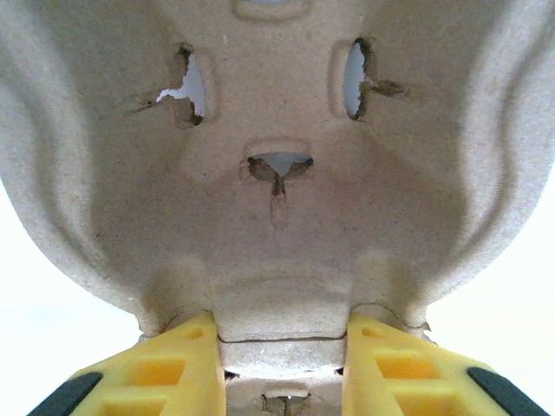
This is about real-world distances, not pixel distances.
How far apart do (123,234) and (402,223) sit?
7.0 cm

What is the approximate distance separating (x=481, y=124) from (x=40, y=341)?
199 mm

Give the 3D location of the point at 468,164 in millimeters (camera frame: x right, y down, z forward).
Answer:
(40, -9, 70)

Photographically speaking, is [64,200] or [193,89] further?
[193,89]

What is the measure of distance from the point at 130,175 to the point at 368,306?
7.1 cm

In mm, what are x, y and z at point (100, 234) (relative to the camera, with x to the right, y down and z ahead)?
(-41, 6, 79)

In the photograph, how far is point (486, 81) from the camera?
0.06 metres

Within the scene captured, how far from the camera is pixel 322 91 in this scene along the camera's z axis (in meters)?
0.10

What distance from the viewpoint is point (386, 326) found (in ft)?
0.27

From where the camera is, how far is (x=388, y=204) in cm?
9.0

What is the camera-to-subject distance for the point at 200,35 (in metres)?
0.09

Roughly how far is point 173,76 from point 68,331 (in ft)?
0.44

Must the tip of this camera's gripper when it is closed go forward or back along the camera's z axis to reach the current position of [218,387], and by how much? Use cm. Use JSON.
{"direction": "back", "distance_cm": 2.3}

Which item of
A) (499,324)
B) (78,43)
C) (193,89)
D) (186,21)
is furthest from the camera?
(499,324)

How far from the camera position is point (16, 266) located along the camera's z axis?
0.14 meters

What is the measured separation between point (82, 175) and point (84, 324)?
0.378 feet

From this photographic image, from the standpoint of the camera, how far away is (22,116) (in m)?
0.06

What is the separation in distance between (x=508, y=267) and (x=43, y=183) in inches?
6.41

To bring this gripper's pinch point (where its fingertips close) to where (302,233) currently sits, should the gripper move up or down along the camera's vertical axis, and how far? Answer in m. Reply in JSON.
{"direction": "up", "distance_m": 0.028}

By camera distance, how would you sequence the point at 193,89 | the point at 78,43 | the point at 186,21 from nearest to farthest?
the point at 78,43 → the point at 186,21 → the point at 193,89

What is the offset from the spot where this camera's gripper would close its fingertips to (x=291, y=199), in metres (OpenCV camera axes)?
(0.002, -0.037, 0.003)

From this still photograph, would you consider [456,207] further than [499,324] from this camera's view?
No

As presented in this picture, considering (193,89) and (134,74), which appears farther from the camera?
(193,89)

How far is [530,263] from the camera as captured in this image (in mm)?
139

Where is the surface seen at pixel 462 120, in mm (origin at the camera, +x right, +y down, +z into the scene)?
(37, -17, 68)

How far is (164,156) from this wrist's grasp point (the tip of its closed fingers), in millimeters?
60

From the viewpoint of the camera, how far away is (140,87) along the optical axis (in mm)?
82
